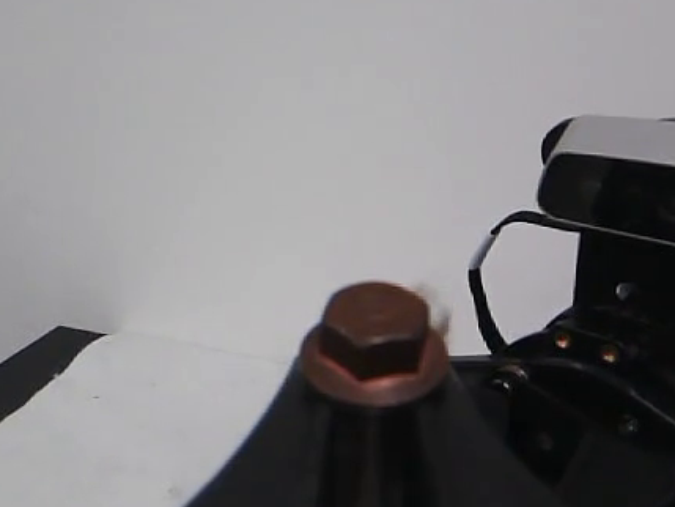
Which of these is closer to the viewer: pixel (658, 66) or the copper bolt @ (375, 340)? copper bolt @ (375, 340)
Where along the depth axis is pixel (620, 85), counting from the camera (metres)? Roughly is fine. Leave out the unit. 0.60
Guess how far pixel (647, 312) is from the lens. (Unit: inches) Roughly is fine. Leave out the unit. 9
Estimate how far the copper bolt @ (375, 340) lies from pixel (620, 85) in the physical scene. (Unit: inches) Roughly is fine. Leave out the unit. 22
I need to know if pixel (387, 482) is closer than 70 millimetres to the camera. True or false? false
